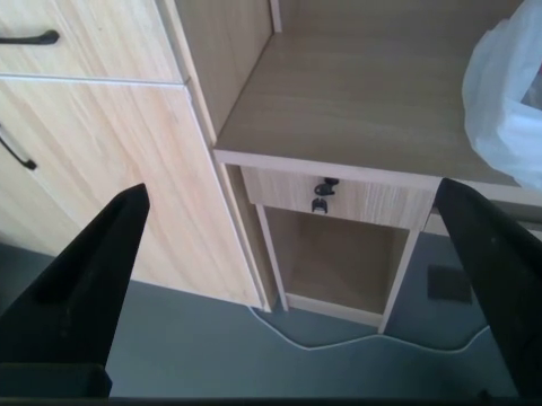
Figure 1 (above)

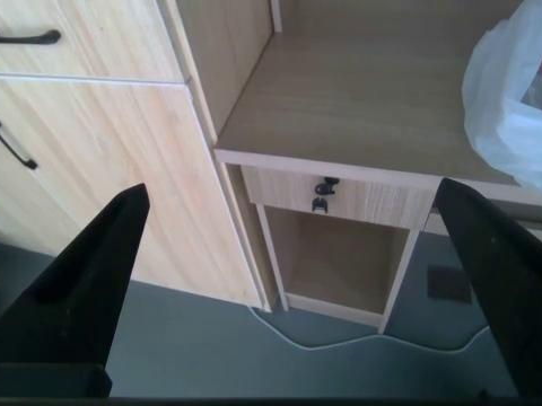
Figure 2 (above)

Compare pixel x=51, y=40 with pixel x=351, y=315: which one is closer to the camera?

pixel x=51, y=40

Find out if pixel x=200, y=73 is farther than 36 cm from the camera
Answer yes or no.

yes

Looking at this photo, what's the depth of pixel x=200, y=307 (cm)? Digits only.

111.1

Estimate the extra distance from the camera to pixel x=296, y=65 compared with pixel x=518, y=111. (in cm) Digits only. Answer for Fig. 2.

26.1

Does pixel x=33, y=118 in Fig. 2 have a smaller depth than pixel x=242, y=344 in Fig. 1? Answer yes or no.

yes

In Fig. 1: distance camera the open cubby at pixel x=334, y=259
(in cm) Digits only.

101.5

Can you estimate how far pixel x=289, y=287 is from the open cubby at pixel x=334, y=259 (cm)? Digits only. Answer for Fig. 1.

14.6

